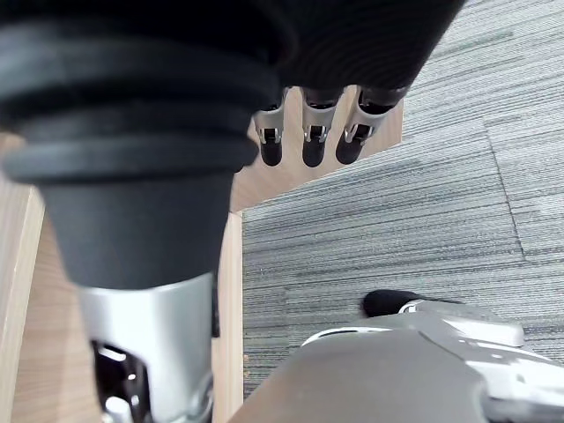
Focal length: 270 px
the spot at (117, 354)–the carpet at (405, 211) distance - 612 millimeters
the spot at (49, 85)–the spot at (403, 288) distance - 600 millimeters
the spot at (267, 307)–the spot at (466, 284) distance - 416 millimeters
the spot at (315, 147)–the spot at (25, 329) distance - 343 millimeters
